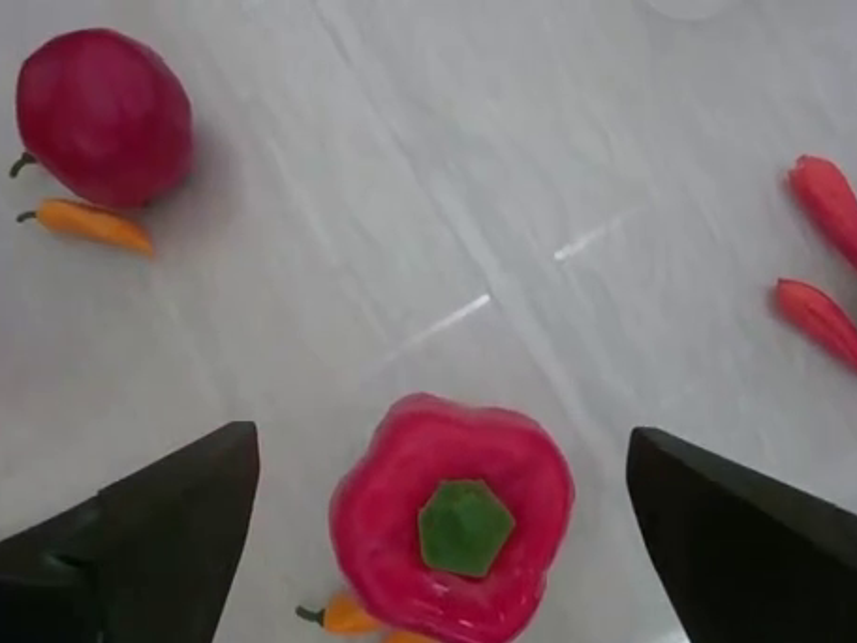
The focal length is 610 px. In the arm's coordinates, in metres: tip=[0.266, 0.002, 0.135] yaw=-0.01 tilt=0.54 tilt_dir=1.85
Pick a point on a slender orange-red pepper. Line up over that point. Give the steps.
Slender orange-red pepper: at (344, 619)
Where the gripper would land: (471, 443)
Offset right in the image ~ -0.052 m
Offset up in the image ~ -0.069 m
Image right, in the arm's axes = (cos(yaw), sin(yaw)) = (cos(-0.01), sin(-0.01)) = (1.000, -0.010)
Image up, in the arm's axes = (-sin(yaw), cos(yaw)) = (0.010, 1.000)
Move = offset right * image right + offset up * image up = -0.052 * (1.000, -0.010) + (-0.069) * (0.010, 1.000) = (-0.053, -0.068) m
Target = tip + move = (0.266, 0.002) + (-0.053, -0.068) = (0.213, -0.066) m
Length of the move = sqrt((-0.053)**2 + (-0.068)**2) = 0.086 m
Lined up before moving (within 0.02 m)? 0.086 >= 0.02, so no
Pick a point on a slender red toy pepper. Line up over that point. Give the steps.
Slender red toy pepper: at (809, 309)
Where the gripper would land: (471, 443)
Offset right in the image ~ 0.127 m
Offset up in the image ~ 0.050 m
Image right, in the arm's axes = (cos(yaw), sin(yaw)) = (cos(-0.01), sin(-0.01)) = (1.000, -0.010)
Image up, in the arm's axes = (-sin(yaw), cos(yaw)) = (0.010, 1.000)
Move = offset right * image right + offset up * image up = 0.127 * (1.000, -0.010) + 0.050 * (0.010, 1.000) = (0.128, 0.049) m
Target = tip + move = (0.266, 0.002) + (0.128, 0.049) = (0.394, 0.051) m
Length of the move = sqrt(0.128**2 + 0.049**2) = 0.137 m
Lined up before moving (within 0.02 m)? 0.137 >= 0.02, so no
